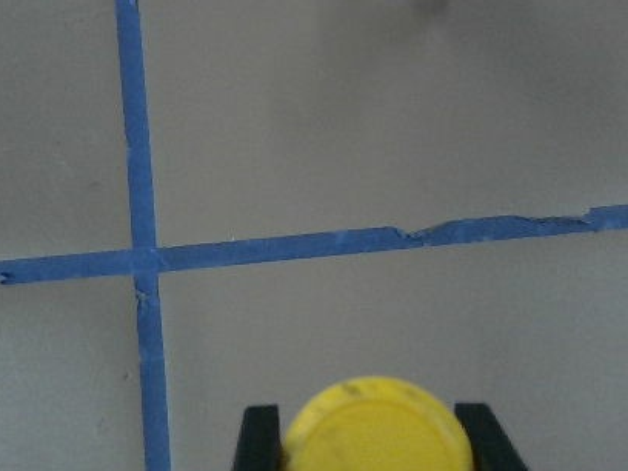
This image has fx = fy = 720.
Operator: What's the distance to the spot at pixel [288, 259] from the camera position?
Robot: 0.298 m.
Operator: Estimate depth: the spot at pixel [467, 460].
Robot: 0.137 m.
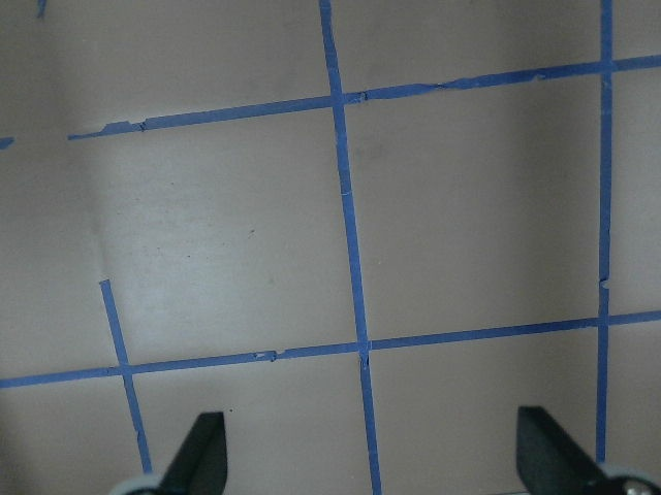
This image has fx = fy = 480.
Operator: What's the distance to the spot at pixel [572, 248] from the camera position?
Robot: 0.461 m.
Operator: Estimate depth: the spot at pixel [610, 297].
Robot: 0.473 m.
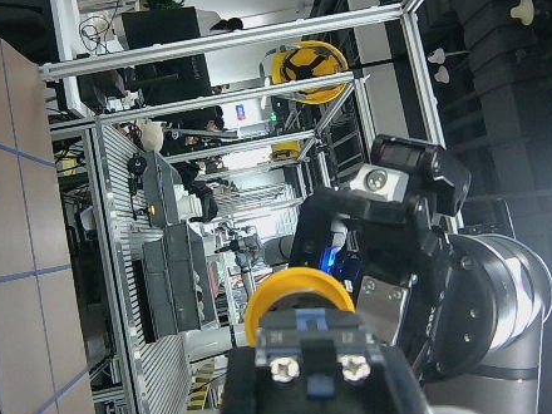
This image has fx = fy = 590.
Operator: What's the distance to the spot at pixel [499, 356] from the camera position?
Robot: 0.391 m.
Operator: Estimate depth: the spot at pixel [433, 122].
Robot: 1.398 m.
